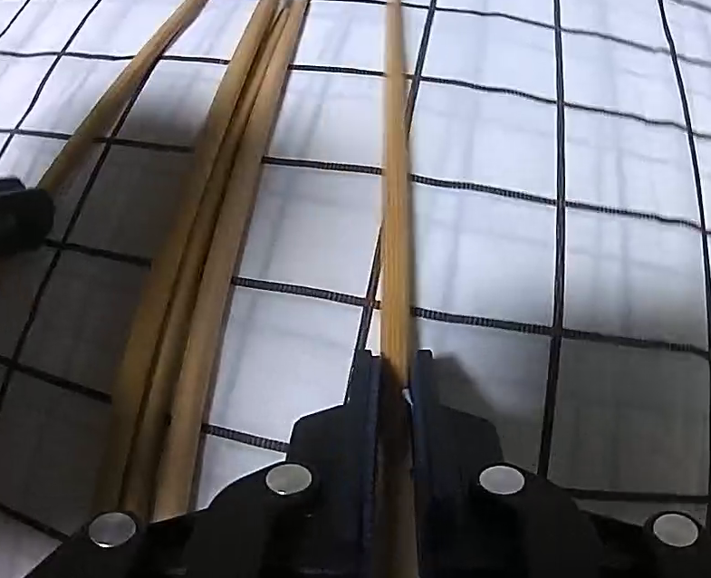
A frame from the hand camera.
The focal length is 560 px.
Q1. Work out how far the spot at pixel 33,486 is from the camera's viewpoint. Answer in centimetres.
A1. About 12.1 centimetres

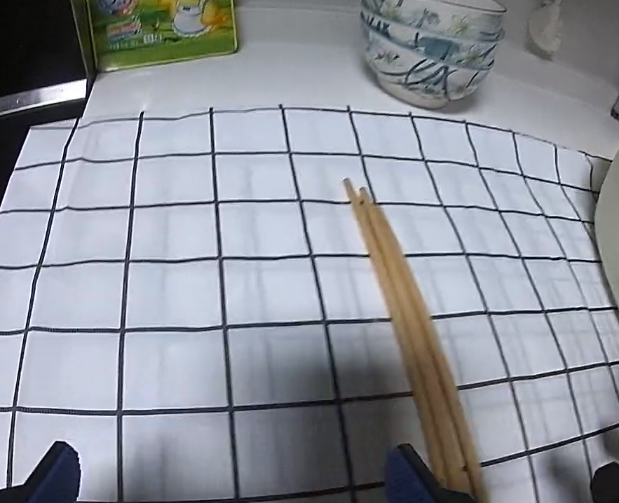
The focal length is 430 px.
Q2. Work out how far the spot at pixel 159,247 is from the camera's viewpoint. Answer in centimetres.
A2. About 20.9 centimetres

